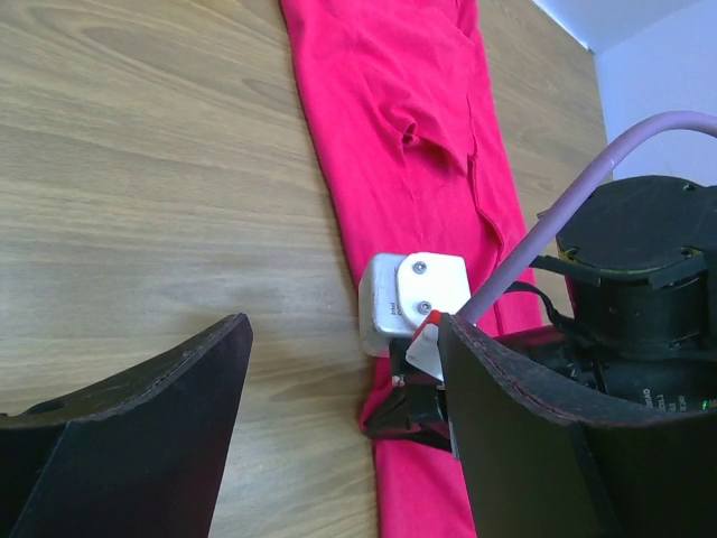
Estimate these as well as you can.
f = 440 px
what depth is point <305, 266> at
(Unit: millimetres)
Looks like 309 mm.

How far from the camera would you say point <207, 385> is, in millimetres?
Around 107 mm.

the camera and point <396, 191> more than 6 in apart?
Yes

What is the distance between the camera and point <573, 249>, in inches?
6.6 in from the camera.

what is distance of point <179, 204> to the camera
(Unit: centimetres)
Somewhere near 25.9 cm.

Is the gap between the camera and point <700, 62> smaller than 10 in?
No

